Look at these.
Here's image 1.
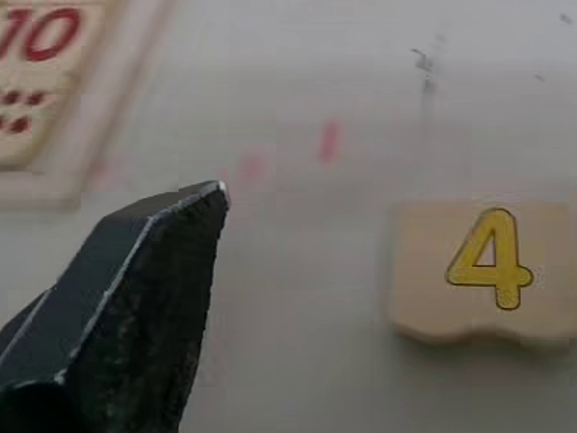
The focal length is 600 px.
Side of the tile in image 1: right.
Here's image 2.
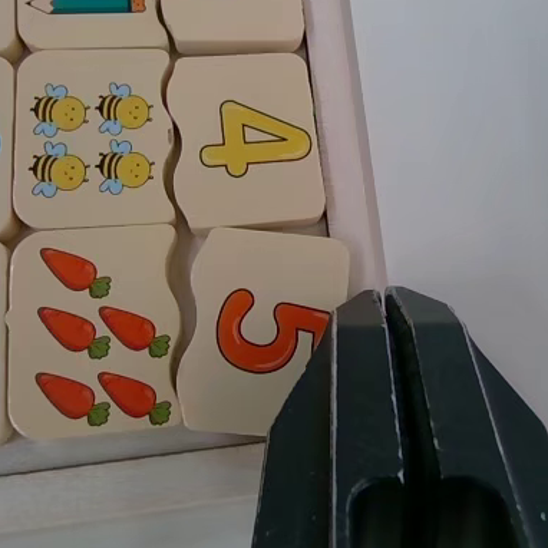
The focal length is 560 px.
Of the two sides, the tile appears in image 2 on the left.
